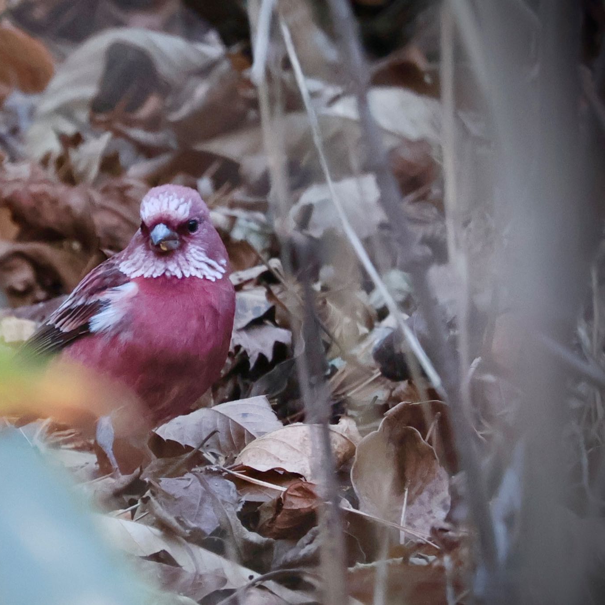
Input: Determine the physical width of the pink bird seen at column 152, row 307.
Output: About 0.059 m.
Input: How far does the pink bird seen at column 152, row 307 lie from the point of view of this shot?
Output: About 0.464 m.
